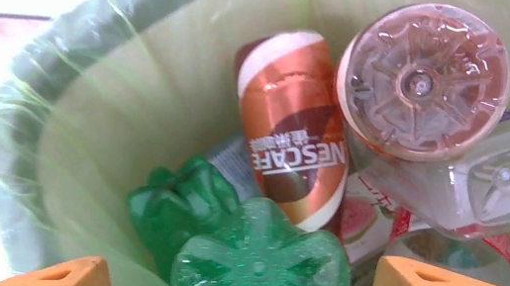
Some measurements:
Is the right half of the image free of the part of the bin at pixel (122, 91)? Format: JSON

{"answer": "yes"}

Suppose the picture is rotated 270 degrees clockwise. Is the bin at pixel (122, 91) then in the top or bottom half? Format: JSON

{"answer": "bottom"}

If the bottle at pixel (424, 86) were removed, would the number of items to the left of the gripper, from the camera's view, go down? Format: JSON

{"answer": "no"}

